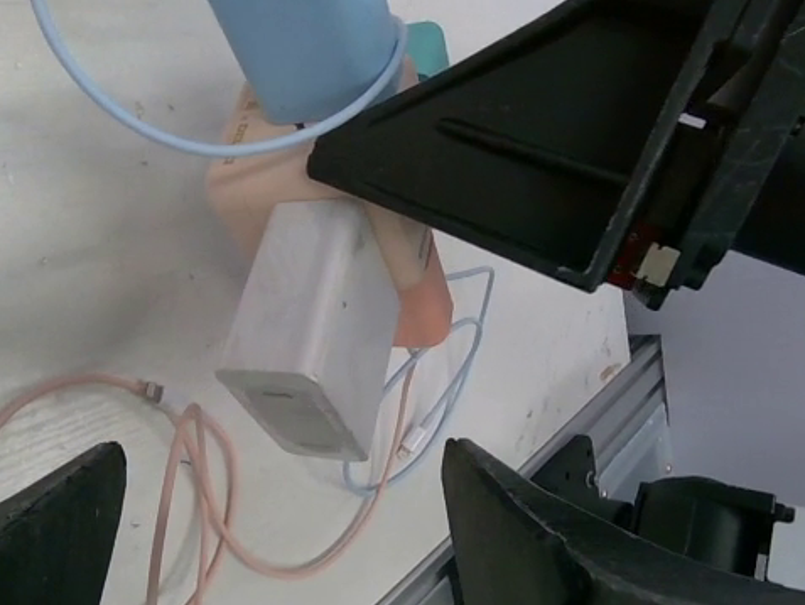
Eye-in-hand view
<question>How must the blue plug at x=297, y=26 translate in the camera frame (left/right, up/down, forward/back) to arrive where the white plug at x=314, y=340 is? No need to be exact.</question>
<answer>right: 0 cm, down: 8 cm, back: 0 cm</answer>
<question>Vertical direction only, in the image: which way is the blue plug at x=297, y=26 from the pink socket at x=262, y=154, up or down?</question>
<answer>up</answer>
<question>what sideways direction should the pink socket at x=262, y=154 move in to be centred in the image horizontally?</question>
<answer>right</answer>
